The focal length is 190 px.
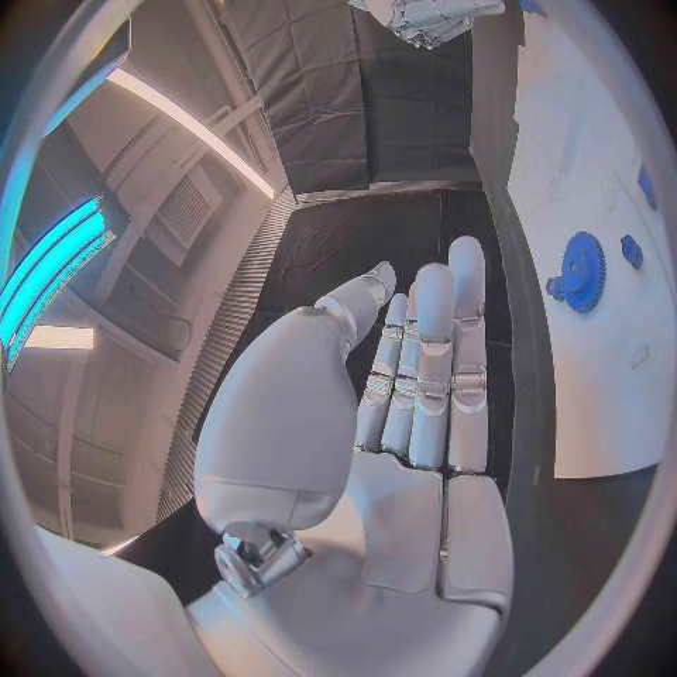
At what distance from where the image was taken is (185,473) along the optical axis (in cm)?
83.2

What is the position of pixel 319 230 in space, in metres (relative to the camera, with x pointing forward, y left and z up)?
(1.132, 0.148, 0.558)

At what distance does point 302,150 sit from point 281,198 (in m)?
0.708

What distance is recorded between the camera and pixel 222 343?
42.85 inches

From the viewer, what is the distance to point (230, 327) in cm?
111.1

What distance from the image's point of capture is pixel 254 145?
6.057 ft

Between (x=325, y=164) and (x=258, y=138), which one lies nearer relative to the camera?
(x=325, y=164)

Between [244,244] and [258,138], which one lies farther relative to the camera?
[258,138]

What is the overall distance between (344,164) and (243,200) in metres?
1.273

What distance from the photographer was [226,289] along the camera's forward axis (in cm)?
131.3

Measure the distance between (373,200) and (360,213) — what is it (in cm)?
12.1

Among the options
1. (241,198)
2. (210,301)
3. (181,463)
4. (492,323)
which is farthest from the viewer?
(241,198)

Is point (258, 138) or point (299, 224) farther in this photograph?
point (258, 138)

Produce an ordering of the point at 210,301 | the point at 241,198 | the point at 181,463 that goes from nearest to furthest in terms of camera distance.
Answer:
the point at 181,463 → the point at 210,301 → the point at 241,198

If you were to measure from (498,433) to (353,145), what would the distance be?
4.331ft

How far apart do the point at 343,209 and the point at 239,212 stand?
3.896ft

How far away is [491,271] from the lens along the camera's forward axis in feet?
2.302

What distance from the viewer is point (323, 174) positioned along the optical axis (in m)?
1.087

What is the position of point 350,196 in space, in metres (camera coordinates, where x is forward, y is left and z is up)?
(1.175, -0.053, 0.790)

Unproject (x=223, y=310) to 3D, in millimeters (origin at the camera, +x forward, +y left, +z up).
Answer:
(1211, 854, 169)

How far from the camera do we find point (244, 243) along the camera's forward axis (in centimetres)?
149.6

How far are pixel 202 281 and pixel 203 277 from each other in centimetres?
3.4

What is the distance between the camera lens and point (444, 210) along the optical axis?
2.912 feet
